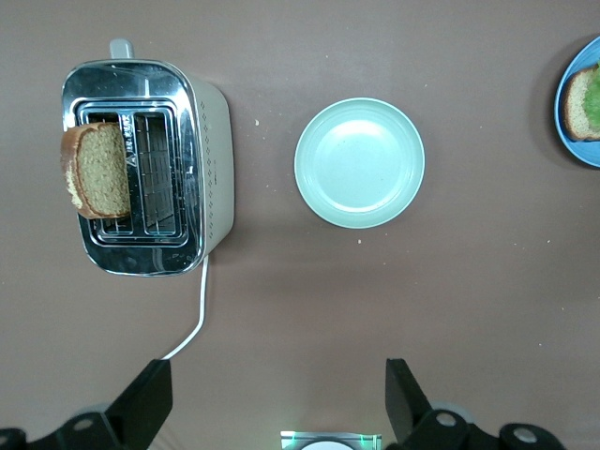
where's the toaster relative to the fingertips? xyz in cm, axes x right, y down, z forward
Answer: (-13.3, -18.5, 23.1)
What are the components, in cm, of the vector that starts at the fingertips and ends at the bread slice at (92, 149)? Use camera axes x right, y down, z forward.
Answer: (-21.3, -14.7, 21.8)
